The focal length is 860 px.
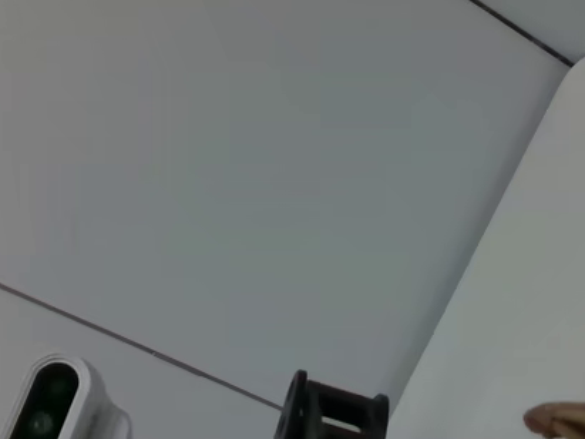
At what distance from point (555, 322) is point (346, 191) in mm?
257

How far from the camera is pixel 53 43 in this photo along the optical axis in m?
0.718

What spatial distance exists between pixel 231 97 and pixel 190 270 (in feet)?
0.511

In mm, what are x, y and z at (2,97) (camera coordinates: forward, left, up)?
(714, 234, 98)

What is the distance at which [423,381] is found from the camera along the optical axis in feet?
2.403

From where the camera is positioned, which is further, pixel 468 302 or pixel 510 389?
pixel 468 302

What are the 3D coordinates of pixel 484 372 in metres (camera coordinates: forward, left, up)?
(0.646, -0.145, -0.116)

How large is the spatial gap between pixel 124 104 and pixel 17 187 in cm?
11.1

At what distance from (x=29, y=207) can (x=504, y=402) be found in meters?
0.413

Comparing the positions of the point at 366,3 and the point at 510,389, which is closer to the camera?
the point at 510,389

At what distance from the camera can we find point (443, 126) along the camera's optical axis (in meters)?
0.798

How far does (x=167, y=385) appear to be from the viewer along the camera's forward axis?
0.769m

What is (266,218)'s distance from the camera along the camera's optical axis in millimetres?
775

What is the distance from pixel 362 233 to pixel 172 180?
17.9 centimetres

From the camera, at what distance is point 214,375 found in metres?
0.782

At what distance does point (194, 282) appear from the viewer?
0.768 meters

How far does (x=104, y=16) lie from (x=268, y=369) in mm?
339

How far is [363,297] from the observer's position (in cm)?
79.9

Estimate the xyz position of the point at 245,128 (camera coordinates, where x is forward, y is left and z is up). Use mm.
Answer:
(763, 41, 80)

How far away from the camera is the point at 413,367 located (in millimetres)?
811
